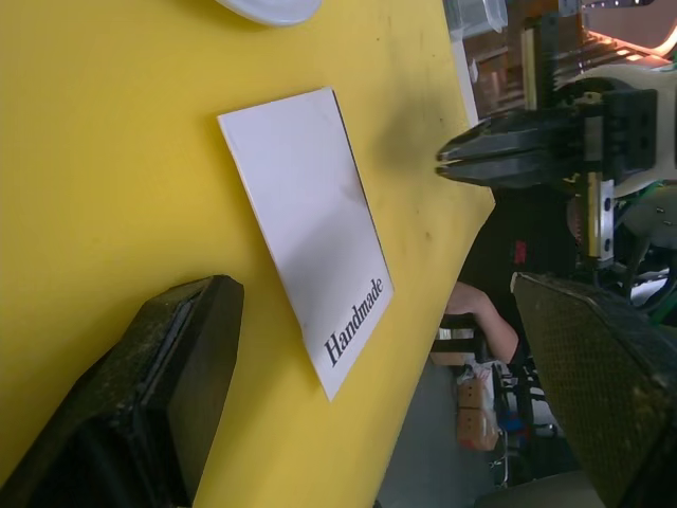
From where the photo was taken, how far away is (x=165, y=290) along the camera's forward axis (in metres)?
0.084

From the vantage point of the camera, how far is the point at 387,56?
0.209m

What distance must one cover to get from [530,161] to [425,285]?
8.2 centimetres

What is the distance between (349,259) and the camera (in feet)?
0.448

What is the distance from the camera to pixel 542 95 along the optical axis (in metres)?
0.193

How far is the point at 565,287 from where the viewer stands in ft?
0.271

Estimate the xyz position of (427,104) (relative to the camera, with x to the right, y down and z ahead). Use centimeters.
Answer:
(5.5, -9.7, 26.1)

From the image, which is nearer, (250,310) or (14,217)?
(14,217)

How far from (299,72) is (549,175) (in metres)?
0.113

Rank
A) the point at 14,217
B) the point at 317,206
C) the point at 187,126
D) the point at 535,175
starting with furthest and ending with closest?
the point at 535,175, the point at 317,206, the point at 187,126, the point at 14,217

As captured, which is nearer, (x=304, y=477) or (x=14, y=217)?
(x=14, y=217)

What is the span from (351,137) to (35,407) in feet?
0.426

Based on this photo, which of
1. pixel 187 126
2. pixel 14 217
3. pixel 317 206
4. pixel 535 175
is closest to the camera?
pixel 14 217

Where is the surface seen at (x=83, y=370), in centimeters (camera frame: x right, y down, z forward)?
(-4.3, 1.9, 7.0)

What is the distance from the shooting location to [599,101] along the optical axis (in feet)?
0.570

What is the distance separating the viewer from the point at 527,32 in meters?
0.187

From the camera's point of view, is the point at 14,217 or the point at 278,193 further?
the point at 278,193

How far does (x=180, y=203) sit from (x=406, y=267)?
5.09 inches

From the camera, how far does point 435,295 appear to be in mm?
234

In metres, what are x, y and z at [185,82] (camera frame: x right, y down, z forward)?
(-0.034, -0.039, 0.092)

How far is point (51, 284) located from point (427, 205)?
19.9 cm

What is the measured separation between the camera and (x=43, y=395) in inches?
2.54

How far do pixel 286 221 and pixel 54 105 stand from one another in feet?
0.177
